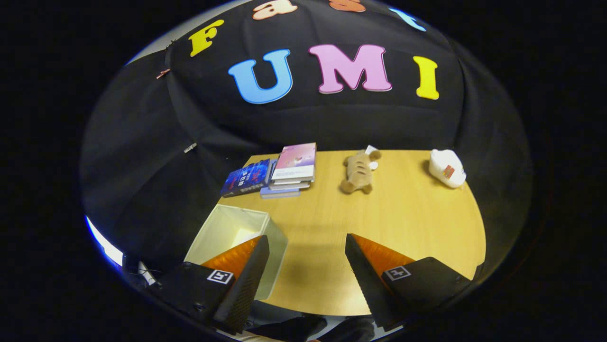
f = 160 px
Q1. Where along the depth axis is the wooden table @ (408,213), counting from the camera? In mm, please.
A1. 432 millimetres

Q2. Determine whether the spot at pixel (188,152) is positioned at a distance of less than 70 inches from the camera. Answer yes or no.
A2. yes

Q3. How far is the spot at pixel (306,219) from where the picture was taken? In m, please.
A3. 0.52 metres

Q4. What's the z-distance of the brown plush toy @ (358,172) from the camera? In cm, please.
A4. 57 centimetres

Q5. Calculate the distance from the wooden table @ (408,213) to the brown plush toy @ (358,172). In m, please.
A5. 0.26 metres

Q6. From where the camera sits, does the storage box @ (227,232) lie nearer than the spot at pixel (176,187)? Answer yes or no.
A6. yes

